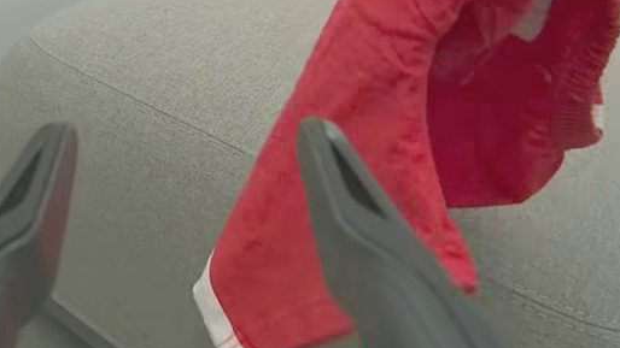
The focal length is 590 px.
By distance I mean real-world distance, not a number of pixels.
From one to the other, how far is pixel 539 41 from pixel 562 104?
0.026 meters

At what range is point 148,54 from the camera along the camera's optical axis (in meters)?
0.441

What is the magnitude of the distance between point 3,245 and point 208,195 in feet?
1.050

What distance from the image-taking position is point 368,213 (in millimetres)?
85

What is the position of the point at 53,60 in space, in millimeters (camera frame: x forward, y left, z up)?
(446, 206, 91)

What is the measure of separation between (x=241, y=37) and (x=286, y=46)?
0.037m

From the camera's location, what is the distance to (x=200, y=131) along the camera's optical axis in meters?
0.398

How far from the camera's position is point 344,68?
8.14 inches

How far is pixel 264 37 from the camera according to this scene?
47.5 cm

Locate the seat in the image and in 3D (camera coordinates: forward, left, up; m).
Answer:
(156, 42), at (0.453, 0.122, 0.105)

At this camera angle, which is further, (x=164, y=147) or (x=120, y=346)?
(x=120, y=346)

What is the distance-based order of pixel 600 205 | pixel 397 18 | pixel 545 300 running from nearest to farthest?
pixel 397 18
pixel 545 300
pixel 600 205

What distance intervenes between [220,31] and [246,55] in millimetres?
44

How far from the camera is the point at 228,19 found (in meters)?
0.491

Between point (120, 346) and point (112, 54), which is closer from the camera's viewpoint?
point (112, 54)

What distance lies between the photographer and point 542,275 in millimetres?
353

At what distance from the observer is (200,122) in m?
0.401

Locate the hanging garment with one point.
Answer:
[457,42]

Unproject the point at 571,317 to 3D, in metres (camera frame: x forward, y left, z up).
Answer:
(0.344, -0.134, -0.073)
